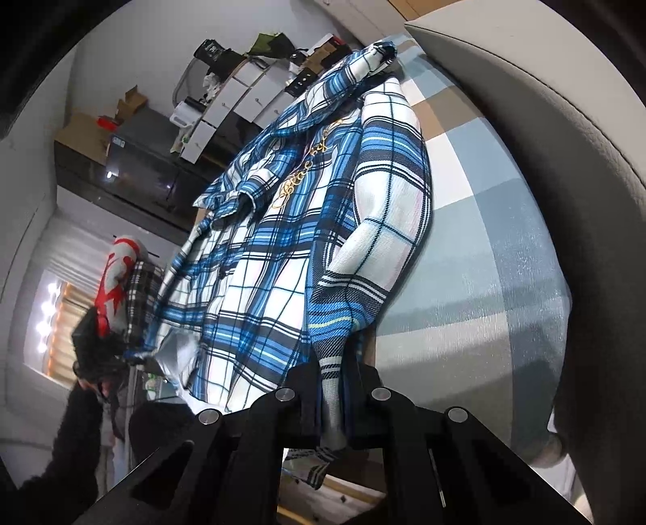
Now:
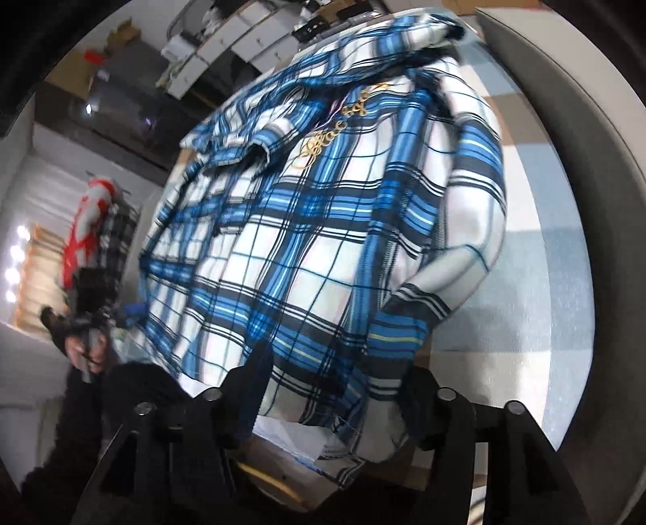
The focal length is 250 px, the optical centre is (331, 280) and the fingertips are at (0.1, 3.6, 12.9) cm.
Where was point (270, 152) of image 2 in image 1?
[254, 198]
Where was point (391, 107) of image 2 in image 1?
[340, 138]
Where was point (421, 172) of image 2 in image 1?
[352, 181]
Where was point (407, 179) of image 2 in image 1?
[343, 191]
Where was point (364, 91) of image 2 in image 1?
[325, 130]
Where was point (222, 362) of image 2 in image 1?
[222, 381]
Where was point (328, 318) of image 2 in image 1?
[294, 325]
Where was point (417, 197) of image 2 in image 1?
[351, 203]
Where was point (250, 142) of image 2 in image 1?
[239, 192]
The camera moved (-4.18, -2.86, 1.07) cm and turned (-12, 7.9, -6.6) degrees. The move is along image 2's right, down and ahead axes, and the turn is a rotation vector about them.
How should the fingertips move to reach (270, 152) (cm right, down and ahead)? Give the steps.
Match in image 1: (254, 198)
Lens distortion: significant, but it mostly cancels in the depth
Corrected for the turn = (254, 198) rotated by (12, -7.9, 6.6) degrees = (219, 116)
Parallax in x = 219 − 270 = -51 px
Pixels from centre = 219 − 331 = -112 px
Depth = (focal length × move right − pixels from centre × move ahead) ÷ parallax = (250 × (-4.18) − (-112) × 1.07) ÷ (-51) = (-1045 − (-119.84)) ÷ (-51) = -925.16 ÷ (-51) = 18.1 cm
Right of the camera ≈ -4.9 cm
Down from the camera ≈ -10.5 cm
From the fingertips = (right, down, depth) − fingertips = (-4.9, -10.5, 18.1) − (0.1, 3.6, 12.9) = (-5.0, -14.1, 5.2) cm
If I closed now, would that point be between the fingertips? no
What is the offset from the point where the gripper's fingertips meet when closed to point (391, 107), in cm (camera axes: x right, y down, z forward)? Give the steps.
Match in image 1: (340, 138)
Lens distortion: too large to triangulate
Depth by eye ≈ 14.3 cm
Right of the camera ≈ 4.3 cm
Down from the camera ≈ -12.3 cm
From the fingertips = (right, down, depth) − fingertips = (4.3, -12.3, 14.3) − (0.1, 3.6, 12.9) = (4.2, -15.9, 1.4) cm
If I closed now, would that point be between the fingertips? no
